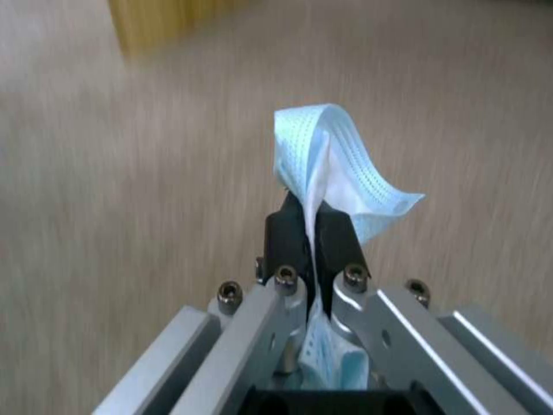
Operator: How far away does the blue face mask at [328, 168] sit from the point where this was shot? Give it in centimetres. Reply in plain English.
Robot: The blue face mask at [328, 168] sits about 13.1 centimetres away.
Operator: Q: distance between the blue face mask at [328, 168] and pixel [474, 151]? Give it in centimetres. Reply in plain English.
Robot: Just about 27.7 centimetres.
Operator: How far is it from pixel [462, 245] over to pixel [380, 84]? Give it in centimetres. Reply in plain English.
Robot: It's about 23.9 centimetres.
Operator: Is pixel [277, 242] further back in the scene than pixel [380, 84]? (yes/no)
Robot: no
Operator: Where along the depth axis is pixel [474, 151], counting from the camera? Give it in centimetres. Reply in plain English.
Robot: 31.8 centimetres or so.
